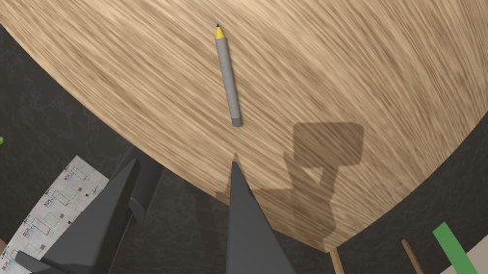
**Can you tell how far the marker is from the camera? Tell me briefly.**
The camera is separated from the marker by 10.3 in.

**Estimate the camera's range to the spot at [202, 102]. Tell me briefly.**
The spot at [202, 102] appears at a camera distance of 11.3 in.

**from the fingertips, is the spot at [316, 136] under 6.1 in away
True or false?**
false

